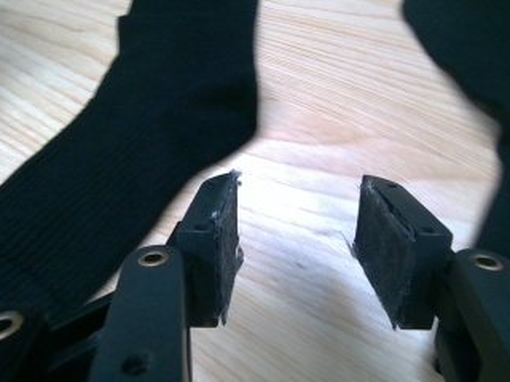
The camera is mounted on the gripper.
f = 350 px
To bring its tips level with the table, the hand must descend 2.5 cm.
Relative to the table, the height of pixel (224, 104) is 0.0 cm.
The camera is 12.5 cm above the table.
